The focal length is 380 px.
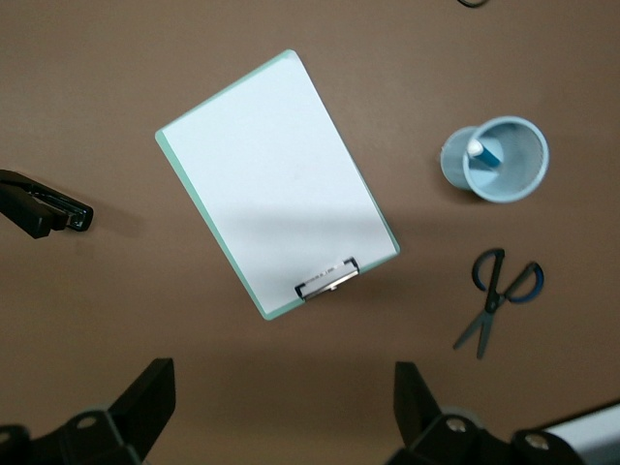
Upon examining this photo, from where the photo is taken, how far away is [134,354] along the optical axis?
577 mm

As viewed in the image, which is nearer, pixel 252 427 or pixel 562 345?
pixel 562 345

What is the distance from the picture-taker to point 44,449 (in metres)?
0.101

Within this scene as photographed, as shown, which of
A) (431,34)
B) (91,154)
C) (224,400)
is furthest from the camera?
(224,400)

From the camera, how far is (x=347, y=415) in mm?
573

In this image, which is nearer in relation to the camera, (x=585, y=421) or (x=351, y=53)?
(x=351, y=53)

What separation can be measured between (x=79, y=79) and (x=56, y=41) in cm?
5.7

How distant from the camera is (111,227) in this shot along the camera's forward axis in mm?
544

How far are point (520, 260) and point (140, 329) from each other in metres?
0.564

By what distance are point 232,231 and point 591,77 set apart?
509 mm

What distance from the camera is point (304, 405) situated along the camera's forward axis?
0.575 meters

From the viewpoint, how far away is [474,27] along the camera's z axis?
46.9 centimetres

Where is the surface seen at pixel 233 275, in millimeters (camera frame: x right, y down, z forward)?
(-114, 60, 545)

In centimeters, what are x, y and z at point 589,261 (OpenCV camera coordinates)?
(38.1, 3.7, 51.0)

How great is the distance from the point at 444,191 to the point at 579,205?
0.182 metres

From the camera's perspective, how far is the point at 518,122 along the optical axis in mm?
393

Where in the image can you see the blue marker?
[481,151]

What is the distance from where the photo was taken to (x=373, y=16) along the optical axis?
47.4 cm
